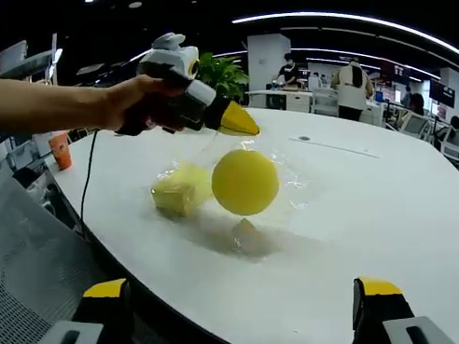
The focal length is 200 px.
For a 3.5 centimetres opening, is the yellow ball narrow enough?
Nope.
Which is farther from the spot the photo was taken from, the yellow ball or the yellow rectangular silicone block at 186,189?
The yellow rectangular silicone block.
